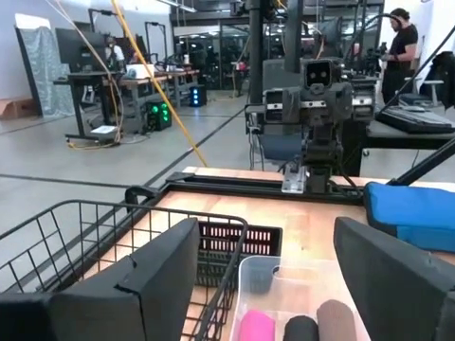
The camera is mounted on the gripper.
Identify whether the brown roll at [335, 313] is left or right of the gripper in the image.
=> right
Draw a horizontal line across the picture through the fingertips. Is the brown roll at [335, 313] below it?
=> yes
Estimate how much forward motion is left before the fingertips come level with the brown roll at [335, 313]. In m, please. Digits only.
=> 0.164
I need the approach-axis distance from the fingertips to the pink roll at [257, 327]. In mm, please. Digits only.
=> 152
